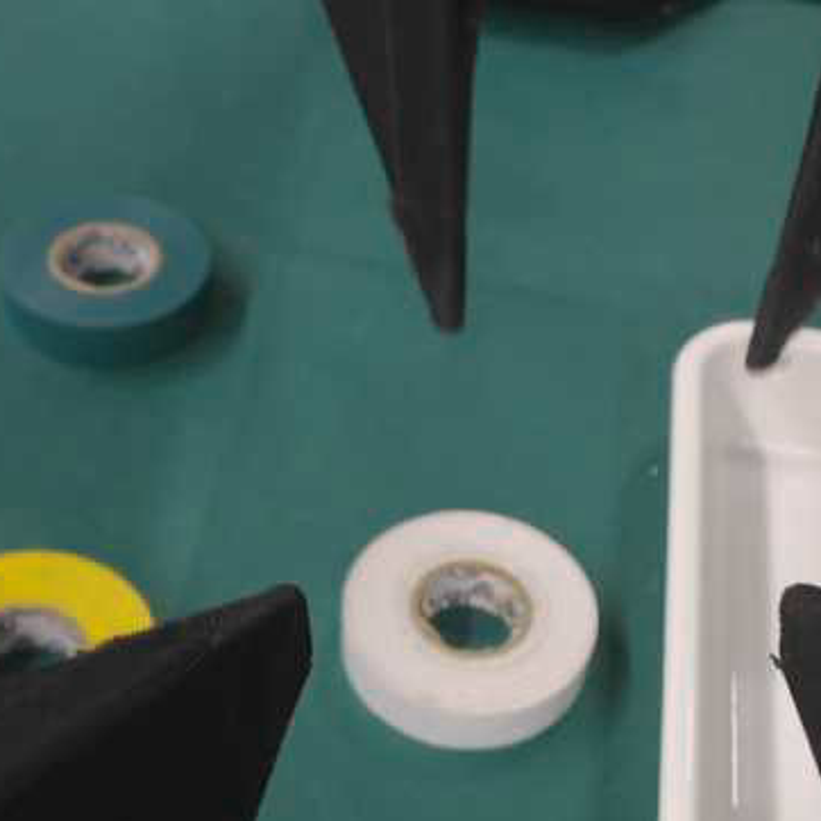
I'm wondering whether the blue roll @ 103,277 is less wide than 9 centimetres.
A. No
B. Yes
B. Yes
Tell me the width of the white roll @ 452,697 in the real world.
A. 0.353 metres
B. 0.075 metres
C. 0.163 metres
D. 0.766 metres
B. 0.075 metres
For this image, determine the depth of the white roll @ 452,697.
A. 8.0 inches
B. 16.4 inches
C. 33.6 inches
B. 16.4 inches
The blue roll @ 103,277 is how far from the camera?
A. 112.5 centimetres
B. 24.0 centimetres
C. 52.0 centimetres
C. 52.0 centimetres
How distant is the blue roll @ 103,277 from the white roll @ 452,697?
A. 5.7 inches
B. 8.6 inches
B. 8.6 inches
